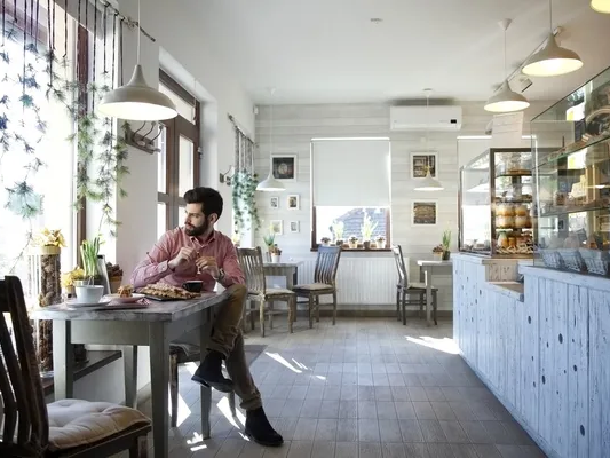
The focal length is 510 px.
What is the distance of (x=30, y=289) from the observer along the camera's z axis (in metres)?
2.45

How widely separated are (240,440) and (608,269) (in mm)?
1995

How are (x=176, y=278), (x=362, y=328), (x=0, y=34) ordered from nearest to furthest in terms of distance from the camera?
(x=0, y=34) → (x=176, y=278) → (x=362, y=328)

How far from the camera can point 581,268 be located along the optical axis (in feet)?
7.37

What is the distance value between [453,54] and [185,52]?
2.93 m

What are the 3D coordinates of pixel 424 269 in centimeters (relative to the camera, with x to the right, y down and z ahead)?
(154, 53, 655)

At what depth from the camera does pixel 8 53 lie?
7.40ft

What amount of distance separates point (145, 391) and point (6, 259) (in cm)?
148

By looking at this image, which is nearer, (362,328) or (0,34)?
(0,34)

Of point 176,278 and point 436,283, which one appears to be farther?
point 436,283

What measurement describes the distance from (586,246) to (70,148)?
2760 mm

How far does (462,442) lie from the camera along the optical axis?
2722 mm

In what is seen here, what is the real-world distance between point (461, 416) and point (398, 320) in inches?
149

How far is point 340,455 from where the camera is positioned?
2.57m

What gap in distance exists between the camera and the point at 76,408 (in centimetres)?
175

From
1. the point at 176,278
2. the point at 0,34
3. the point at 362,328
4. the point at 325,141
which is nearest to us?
the point at 0,34

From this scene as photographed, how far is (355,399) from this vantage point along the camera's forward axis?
3.48 m

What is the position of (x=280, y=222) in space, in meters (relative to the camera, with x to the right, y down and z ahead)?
(-0.36, -0.09, 7.54)

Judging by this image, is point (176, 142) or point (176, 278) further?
point (176, 142)

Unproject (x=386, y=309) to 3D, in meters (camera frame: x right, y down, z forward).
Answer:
(1.18, 1.17, 7.35)

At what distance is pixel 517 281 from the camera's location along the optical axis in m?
3.67

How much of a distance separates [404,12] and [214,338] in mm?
3423

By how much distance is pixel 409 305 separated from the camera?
23.4 ft
